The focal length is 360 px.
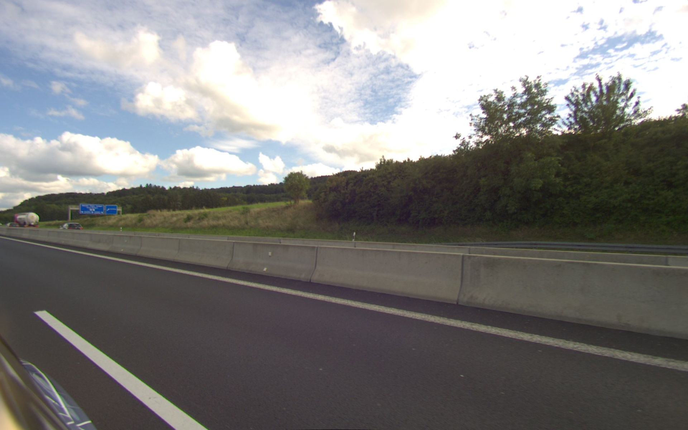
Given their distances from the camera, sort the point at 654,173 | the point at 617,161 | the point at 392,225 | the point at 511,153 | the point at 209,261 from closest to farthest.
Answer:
1. the point at 209,261
2. the point at 654,173
3. the point at 617,161
4. the point at 511,153
5. the point at 392,225

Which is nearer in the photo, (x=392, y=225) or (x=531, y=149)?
(x=531, y=149)

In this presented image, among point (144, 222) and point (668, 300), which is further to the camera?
point (144, 222)

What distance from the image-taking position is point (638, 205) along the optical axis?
65.9ft

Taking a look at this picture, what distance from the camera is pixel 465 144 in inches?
1022

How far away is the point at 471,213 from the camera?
26247 millimetres

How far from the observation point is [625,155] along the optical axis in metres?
21.3

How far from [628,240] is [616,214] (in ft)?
5.72

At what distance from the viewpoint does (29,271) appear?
10933 mm

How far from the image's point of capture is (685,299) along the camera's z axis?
431cm

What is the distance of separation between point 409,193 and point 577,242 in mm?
12591

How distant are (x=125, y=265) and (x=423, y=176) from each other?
2235 centimetres

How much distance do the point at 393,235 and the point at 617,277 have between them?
81.1ft

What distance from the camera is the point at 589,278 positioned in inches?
195

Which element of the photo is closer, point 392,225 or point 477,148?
point 477,148

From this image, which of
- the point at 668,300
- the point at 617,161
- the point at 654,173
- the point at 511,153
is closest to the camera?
the point at 668,300

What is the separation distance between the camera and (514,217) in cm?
2413

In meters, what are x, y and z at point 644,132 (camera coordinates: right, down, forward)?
(17.91, -4.60, 20.92)

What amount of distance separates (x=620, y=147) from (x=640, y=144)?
203 centimetres

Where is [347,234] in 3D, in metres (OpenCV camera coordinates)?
(0.76, 1.87, 32.41)

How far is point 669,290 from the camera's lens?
4.41 m

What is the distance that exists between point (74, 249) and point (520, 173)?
2578cm

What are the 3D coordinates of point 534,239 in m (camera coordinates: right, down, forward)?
(12.34, 1.61, 22.54)
